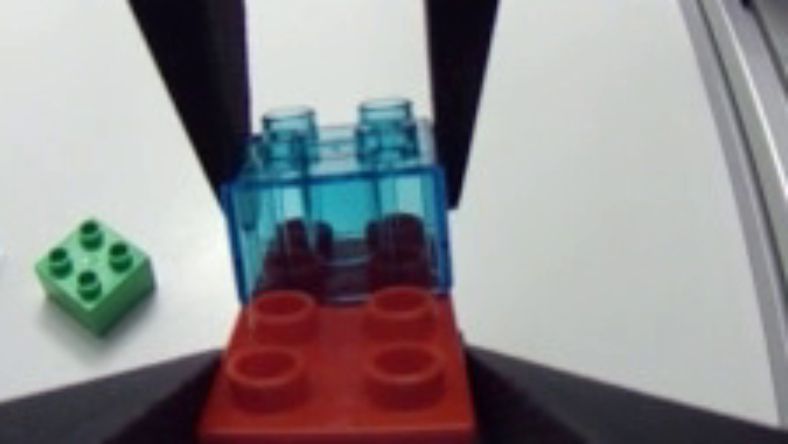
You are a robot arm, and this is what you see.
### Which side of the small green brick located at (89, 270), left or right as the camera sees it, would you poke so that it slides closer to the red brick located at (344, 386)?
left

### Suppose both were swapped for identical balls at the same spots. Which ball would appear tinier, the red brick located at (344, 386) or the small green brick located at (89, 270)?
the small green brick

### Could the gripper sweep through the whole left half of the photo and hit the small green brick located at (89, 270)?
yes

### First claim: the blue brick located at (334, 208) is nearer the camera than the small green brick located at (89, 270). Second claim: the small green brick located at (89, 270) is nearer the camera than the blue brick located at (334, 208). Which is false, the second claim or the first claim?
the second claim

